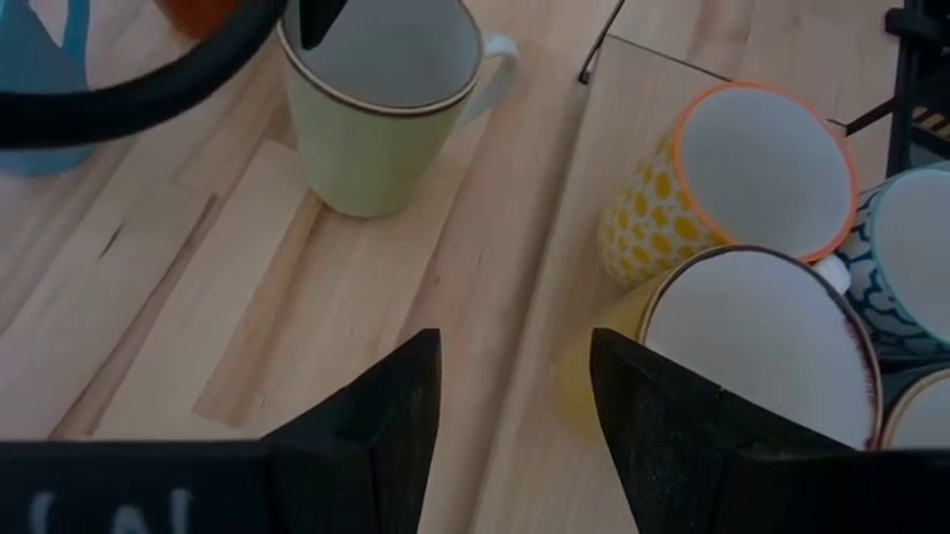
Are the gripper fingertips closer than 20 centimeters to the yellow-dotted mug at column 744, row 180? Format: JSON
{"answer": true}

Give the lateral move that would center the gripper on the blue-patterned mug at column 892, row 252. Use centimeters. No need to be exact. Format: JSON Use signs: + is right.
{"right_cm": 17}

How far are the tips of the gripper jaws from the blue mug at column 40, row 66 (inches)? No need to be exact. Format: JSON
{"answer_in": 12}

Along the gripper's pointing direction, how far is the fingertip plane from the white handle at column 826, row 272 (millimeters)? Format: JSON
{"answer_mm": 88}

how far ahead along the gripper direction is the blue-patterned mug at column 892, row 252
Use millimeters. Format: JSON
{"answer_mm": 102}

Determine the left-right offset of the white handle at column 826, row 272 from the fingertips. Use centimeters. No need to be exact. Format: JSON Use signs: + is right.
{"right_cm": 13}

